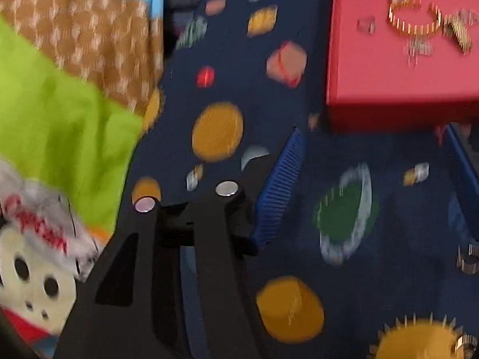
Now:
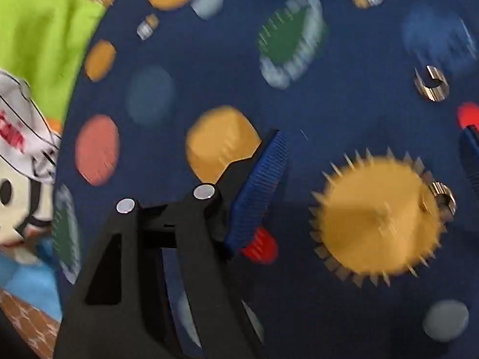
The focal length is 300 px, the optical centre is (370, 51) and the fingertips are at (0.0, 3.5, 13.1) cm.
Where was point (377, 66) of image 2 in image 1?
[423, 246]
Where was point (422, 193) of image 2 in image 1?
[453, 343]
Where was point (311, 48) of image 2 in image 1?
[362, 227]
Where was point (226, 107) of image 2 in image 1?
[289, 277]
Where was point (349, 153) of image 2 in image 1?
[400, 317]
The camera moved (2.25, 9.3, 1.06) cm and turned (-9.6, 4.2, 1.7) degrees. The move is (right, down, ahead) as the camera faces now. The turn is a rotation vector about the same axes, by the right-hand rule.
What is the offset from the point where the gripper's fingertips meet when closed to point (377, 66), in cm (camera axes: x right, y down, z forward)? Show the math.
Match in image 1: (423, 246)
Lens distortion: too large to triangulate
Depth by eye ~ 18.4 cm
Right of the camera = (x - centre x) * depth / focal length = (377 - 370) * 18.4 / 300 = 0.4 cm
Down from the camera = (y - centre y) * depth / focal length = (66 - 51) * 18.4 / 300 = 0.9 cm
From the fingertips = (right, down, depth) - fingertips = (0.4, 0.9, 18.4) - (0.0, 3.5, 13.1) = (0.4, -2.6, 5.3) cm
Between the fingers? no
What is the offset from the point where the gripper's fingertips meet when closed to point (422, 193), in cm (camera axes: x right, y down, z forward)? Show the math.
Match in image 1: (453, 343)
Lens distortion: too large to triangulate
Depth by eye ~ 14.3 cm
Right of the camera ~ 2.7 cm
Down from the camera ~ 7.5 cm
From the fingertips = (right, down, depth) - fingertips = (2.7, 7.5, 14.3) - (0.0, 3.5, 13.1) = (2.7, 4.0, 1.2) cm
Between the fingers? no
